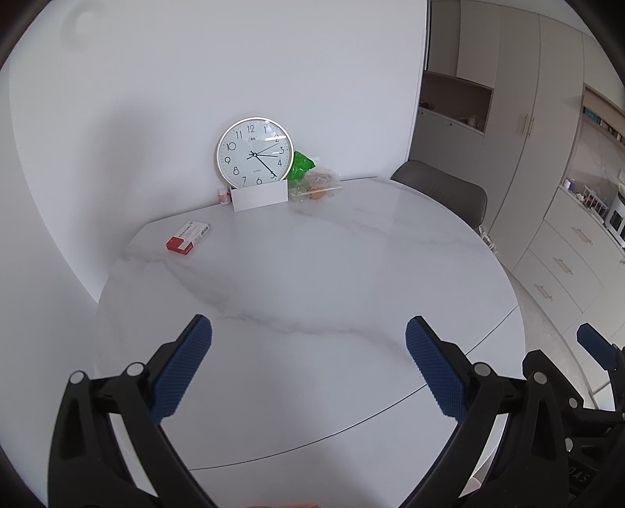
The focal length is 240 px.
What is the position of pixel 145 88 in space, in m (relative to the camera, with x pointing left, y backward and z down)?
(0.476, -0.455, -0.487)

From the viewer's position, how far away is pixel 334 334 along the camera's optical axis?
0.465m

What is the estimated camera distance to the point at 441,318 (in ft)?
1.595

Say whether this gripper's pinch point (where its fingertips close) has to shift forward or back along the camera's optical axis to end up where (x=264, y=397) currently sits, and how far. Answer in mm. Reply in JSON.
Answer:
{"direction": "forward", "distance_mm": 237}

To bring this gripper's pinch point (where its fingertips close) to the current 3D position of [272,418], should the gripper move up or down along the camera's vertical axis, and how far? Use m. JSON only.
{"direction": "down", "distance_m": 0.243}

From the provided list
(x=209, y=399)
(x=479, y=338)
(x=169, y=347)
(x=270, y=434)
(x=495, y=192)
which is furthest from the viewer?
(x=495, y=192)

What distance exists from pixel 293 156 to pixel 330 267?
1.373 feet

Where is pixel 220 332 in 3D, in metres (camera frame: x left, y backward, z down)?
(0.182, -0.459, 0.162)

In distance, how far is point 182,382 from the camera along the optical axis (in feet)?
0.256

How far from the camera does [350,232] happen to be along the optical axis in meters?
0.711

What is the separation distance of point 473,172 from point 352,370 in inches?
83.31

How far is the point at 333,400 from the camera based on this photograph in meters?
0.365

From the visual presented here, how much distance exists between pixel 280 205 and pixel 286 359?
0.536 meters

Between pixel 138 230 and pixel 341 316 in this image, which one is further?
pixel 138 230

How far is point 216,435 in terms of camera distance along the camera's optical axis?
303 millimetres

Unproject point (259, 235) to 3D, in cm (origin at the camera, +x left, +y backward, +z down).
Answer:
(13.9, -69.3, -5.7)

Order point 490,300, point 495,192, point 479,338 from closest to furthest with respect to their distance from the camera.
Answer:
point 479,338
point 490,300
point 495,192

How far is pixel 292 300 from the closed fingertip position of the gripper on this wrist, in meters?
0.403

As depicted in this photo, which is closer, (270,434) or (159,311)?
(270,434)

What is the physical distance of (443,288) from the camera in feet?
1.814

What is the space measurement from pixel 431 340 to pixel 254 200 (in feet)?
2.492

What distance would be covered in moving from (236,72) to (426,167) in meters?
0.912

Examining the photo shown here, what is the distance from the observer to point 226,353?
1.394ft

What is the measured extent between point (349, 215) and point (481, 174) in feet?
5.632

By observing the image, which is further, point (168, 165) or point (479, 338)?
point (168, 165)

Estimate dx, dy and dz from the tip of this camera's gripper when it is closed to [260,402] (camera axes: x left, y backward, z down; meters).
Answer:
(0.082, -0.228, 0.224)

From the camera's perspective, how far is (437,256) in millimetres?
638
